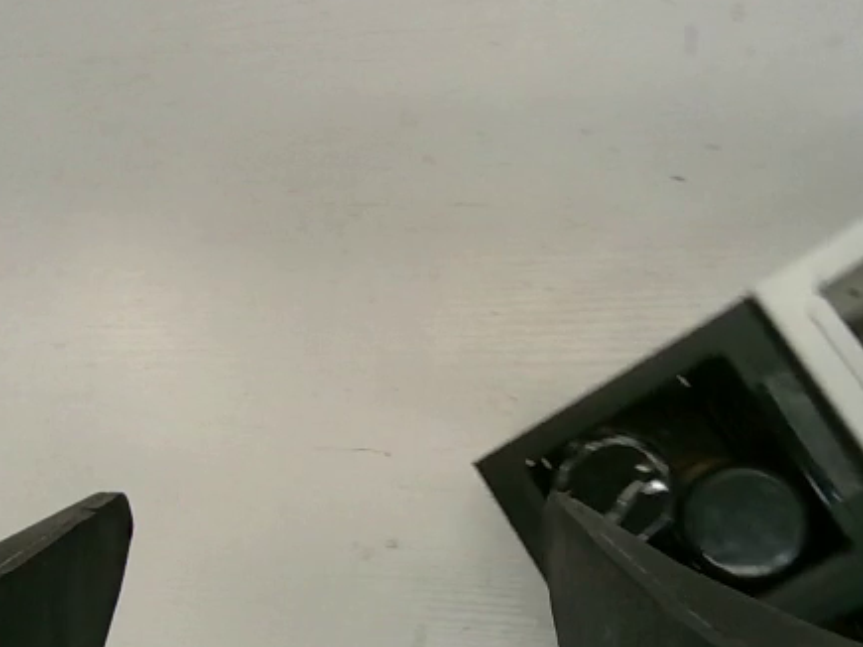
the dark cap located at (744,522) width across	0.038 metres.
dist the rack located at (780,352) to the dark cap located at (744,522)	0.057 metres.
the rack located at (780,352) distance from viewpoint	0.250 metres.
